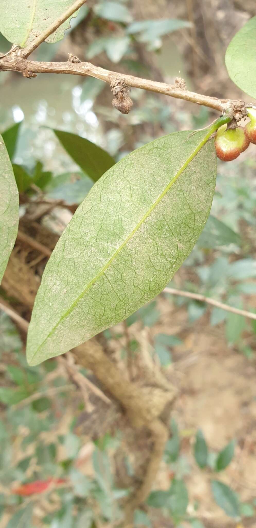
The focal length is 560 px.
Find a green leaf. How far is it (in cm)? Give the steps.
Location: (123, 242)
Edge pixels: (30, 362), (208, 132)
Size in pixels = sqrt((208 - 30)^2 + (362 - 132)^2) = 291 px
Physical size: about 8.0 cm
Distance from the camera = focal length * physical size / size in pixels = 560 * 8.0 / 291 = 15.4 cm
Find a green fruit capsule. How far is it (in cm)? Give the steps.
Location: (230, 142)
Edge pixels: (218, 157), (242, 128)
Size in pixels = sqrt((242 - 218)^2 + (157 - 128)^2) = 38 px
Physical size: about 1.0 cm
Distance from the camera = focal length * physical size / size in pixels = 560 * 1.0 / 38 = 14.7 cm
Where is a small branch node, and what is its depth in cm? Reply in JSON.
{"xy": [121, 96], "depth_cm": 15.4}
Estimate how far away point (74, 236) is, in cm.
15.3
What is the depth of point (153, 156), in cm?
15.5
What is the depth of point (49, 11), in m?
0.166
